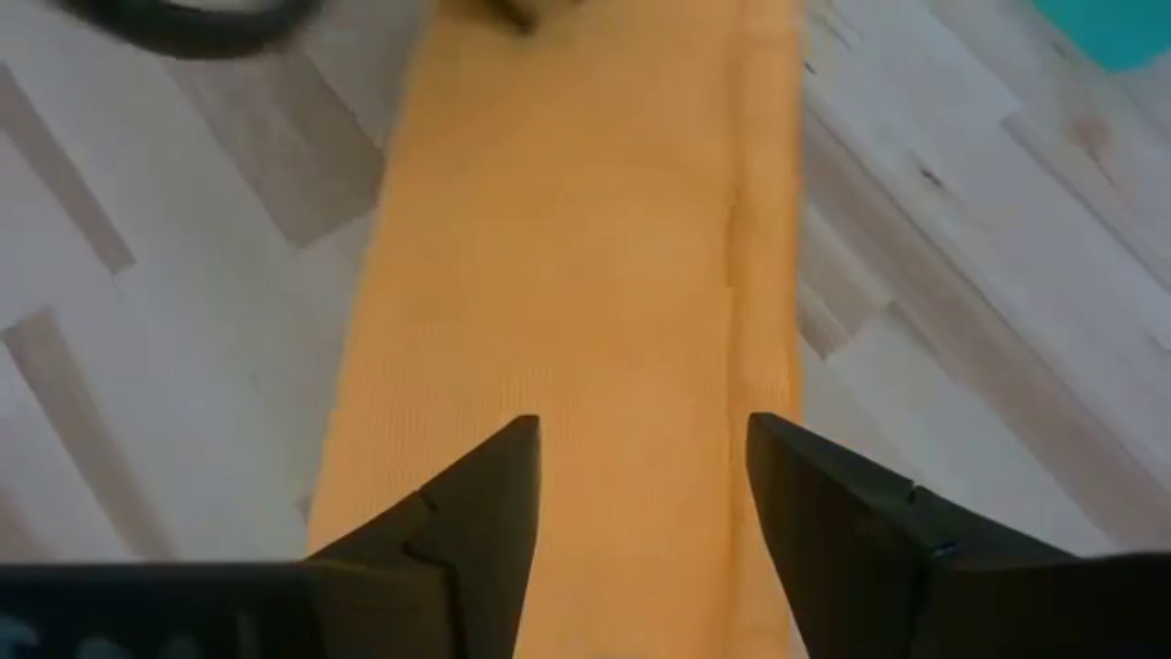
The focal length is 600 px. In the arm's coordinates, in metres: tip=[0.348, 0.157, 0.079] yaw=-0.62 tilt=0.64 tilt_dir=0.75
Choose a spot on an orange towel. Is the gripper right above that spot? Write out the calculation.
Orange towel: at (569, 312)
Where the gripper would land: (577, 460)
Offset right in the picture ≈ -0.003 m
Offset up in the picture ≈ 0.052 m
Picture right, in the arm's axes = (cos(yaw), sin(yaw)) = (cos(-0.62), sin(-0.62)) = (0.814, -0.581)
Picture up, in the arm's axes = (-sin(yaw), cos(yaw)) = (0.581, 0.814)
Move = offset right × picture right + offset up × picture up = -0.003 × (0.814, -0.581) + 0.052 × (0.581, 0.814) = (0.028, 0.044) m
Target = tip + move = (0.348, 0.157) + (0.028, 0.044) = (0.376, 0.201) m
Length of the move = √(0.028² + 0.044²) = 0.052 m
Lined up (within 0.02 m)? 0.052 ≥ 0.02, so no
